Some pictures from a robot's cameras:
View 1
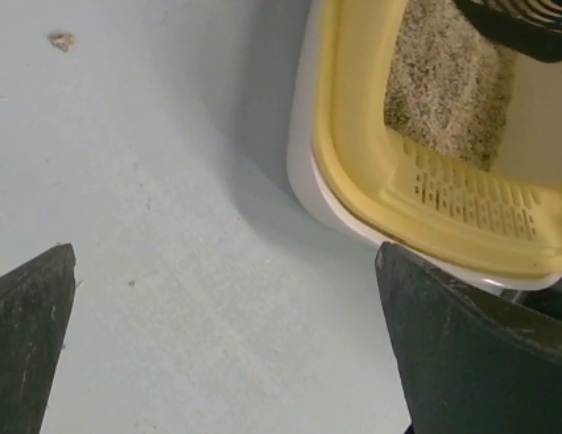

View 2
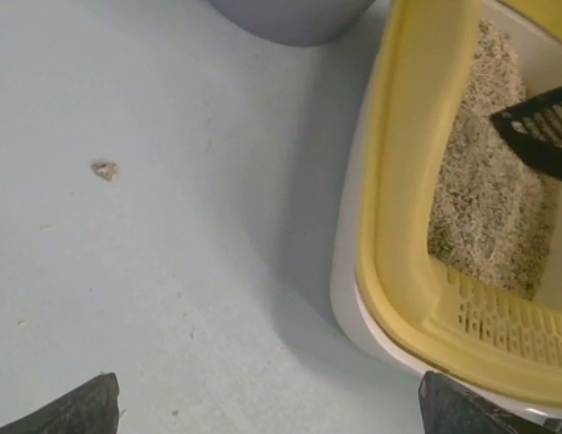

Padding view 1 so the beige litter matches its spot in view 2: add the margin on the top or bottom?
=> top
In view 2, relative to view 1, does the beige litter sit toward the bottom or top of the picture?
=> bottom
